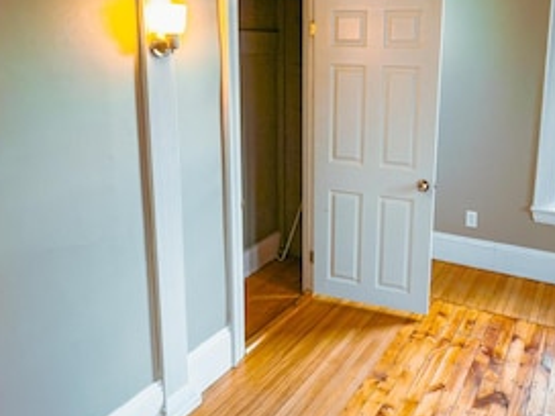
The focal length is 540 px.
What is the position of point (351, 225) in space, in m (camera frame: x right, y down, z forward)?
(0.46, 0.08, 3.21)

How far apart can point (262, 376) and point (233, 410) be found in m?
0.27

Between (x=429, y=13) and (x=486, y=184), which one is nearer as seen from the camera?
(x=429, y=13)

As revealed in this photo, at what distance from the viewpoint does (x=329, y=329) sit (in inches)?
124

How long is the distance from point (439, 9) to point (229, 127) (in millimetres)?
1252

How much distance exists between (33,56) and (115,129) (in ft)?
1.25

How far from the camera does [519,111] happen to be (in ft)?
10.9

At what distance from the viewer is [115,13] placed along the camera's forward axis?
185 centimetres

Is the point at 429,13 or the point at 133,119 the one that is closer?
the point at 133,119

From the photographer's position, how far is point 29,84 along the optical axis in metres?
1.67

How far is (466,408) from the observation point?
2.45m

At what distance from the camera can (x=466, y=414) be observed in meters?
2.42

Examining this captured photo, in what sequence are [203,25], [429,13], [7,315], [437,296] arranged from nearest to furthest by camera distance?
[7,315]
[203,25]
[429,13]
[437,296]

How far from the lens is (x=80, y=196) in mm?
1899

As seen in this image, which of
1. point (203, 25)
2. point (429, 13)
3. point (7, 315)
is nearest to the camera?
point (7, 315)

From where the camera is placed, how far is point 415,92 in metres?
2.79

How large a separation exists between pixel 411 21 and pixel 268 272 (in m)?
2.03

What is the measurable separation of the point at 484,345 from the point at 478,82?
1671 mm

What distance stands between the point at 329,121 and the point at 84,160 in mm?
1567

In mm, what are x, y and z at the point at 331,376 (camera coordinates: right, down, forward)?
(283, 802, 2729)

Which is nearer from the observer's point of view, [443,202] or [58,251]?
[58,251]

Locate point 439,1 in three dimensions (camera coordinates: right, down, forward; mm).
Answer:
(842, -1075, 2591)

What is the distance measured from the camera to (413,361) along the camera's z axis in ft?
9.20
